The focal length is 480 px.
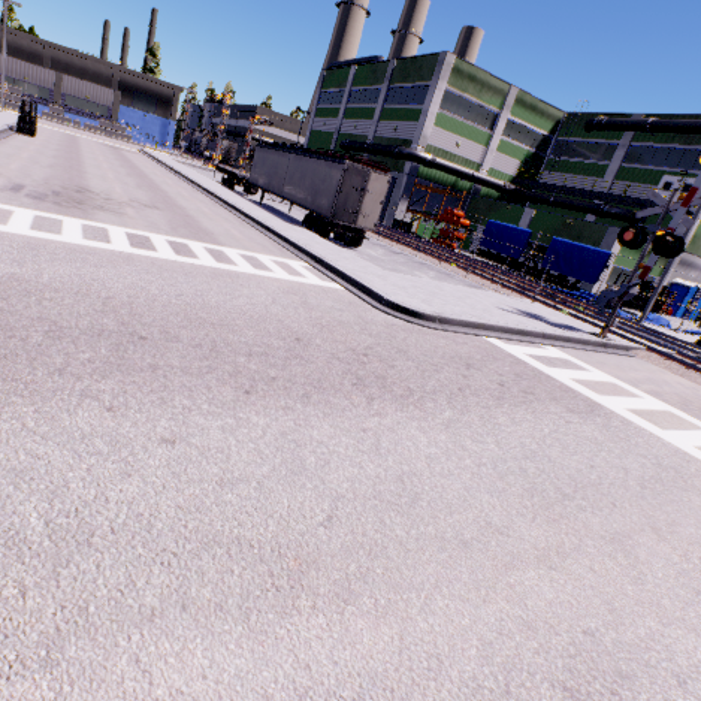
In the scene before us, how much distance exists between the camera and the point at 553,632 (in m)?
3.78

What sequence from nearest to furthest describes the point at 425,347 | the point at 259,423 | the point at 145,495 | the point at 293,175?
the point at 145,495
the point at 259,423
the point at 425,347
the point at 293,175

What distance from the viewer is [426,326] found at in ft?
40.1

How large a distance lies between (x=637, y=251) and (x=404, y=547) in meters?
41.4

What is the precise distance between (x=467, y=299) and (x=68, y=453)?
1468 centimetres

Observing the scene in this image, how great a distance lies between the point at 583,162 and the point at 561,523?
51191mm

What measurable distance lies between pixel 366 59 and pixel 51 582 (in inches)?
2399

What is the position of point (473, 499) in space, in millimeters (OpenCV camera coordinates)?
(1295, 1604, 5226)

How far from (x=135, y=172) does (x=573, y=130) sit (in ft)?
138

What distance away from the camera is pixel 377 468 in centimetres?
522

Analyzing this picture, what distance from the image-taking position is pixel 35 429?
159 inches

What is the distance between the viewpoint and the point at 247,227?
20.0 meters

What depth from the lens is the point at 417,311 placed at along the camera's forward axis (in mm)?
12513

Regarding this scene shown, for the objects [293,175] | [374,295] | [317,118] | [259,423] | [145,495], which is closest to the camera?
[145,495]

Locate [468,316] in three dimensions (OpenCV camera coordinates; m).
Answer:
(3.32, -0.98, 13.97)

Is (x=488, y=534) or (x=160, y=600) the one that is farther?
(x=488, y=534)

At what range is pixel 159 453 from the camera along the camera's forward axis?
14.0ft

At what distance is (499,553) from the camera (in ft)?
14.7

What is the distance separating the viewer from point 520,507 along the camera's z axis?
5.39 m

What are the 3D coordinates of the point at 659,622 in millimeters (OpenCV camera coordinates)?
(2643, 2343, 4306)

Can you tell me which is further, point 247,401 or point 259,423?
point 247,401

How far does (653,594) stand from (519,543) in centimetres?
127
